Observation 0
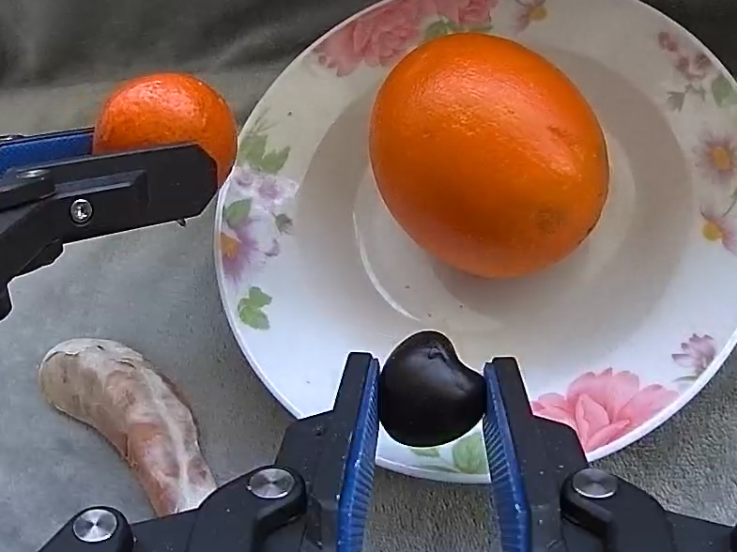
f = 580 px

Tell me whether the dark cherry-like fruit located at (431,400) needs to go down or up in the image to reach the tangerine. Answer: up
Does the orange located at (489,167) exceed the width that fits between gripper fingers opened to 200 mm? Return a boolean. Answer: false
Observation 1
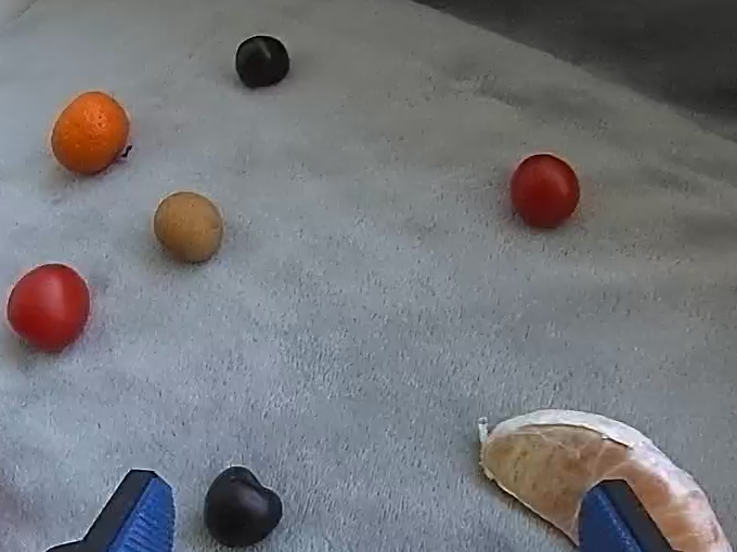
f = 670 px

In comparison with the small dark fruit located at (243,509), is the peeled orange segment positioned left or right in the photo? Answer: right
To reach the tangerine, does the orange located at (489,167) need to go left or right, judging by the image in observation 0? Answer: left
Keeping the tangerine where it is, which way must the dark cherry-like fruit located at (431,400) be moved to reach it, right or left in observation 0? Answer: left
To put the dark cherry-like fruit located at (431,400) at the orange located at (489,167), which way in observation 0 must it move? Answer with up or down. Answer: up
